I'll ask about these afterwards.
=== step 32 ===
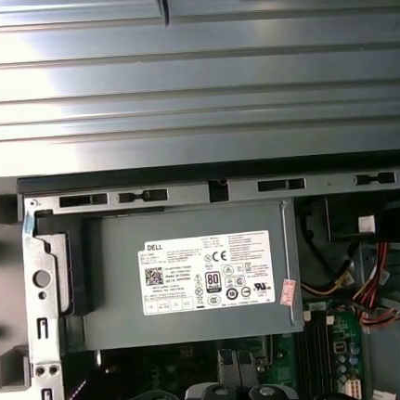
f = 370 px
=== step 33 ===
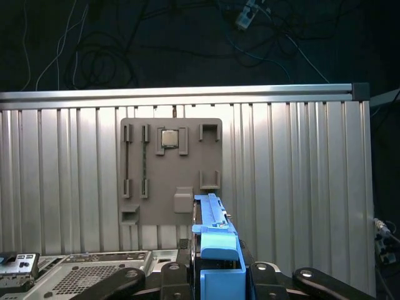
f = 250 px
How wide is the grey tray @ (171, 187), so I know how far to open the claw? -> It measures about 200 mm.
